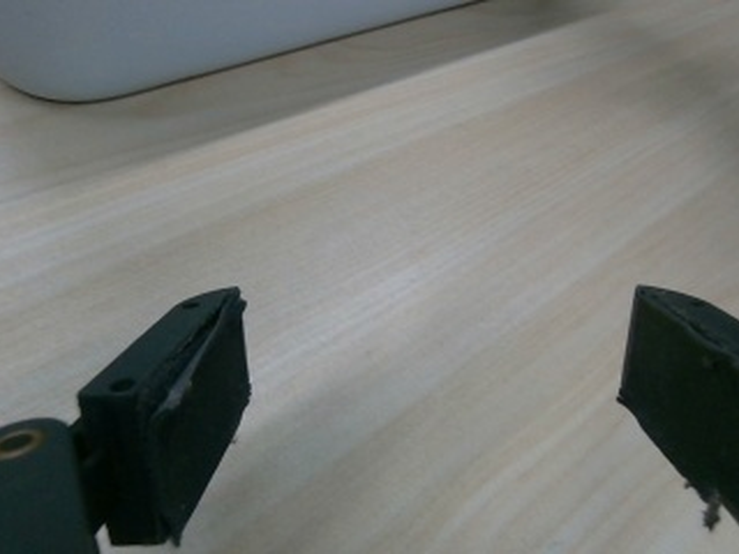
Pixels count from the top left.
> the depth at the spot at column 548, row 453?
Its depth is about 14.3 cm.
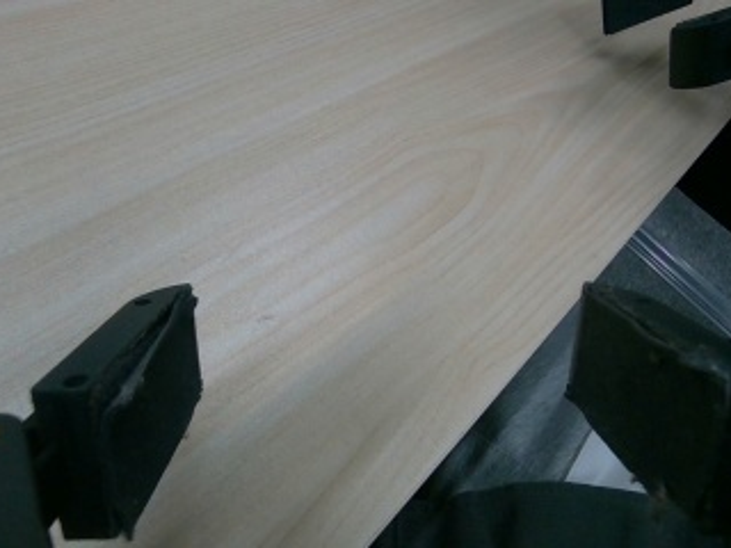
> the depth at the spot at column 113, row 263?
Its depth is about 12.8 cm.
